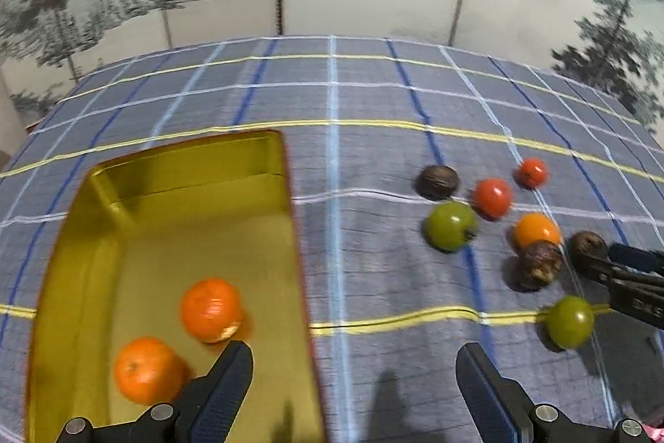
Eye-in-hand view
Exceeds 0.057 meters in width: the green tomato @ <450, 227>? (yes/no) no
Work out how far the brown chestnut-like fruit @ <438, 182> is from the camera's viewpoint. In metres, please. 0.252 meters
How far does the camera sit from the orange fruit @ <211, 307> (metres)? 0.166 meters
